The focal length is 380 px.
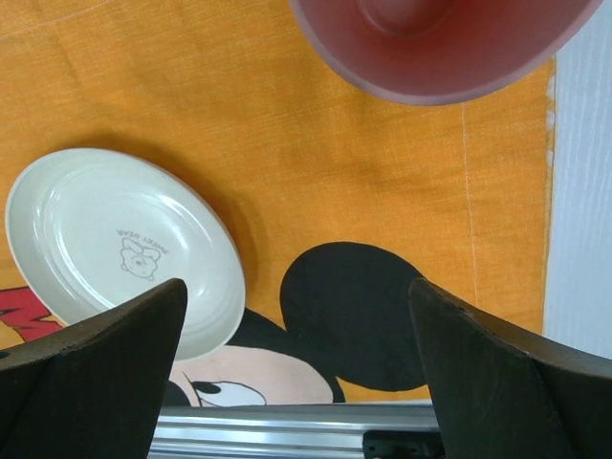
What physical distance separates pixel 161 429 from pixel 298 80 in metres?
0.422

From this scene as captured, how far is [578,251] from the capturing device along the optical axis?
252 millimetres

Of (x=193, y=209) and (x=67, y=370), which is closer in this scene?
(x=67, y=370)

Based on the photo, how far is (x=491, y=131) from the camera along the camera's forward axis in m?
0.225

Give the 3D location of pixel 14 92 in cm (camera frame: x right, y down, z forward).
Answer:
(-20.5, -9.9, 26.1)

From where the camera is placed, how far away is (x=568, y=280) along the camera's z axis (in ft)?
0.865

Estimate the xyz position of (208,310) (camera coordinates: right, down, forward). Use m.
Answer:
(-0.084, 0.067, 0.323)

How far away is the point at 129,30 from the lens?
0.230 m

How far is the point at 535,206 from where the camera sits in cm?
24.1

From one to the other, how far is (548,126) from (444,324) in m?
0.170

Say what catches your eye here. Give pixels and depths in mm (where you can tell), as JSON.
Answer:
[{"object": "pink cup", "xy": [449, 49]}, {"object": "plate", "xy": [120, 244], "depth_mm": 307}]

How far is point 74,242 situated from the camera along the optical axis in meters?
0.311

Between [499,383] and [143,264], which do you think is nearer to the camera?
[499,383]

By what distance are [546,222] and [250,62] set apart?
21.7 cm

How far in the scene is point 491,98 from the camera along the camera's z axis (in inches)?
8.48

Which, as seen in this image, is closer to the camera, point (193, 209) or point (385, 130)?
point (385, 130)

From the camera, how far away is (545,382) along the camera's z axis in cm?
6.7
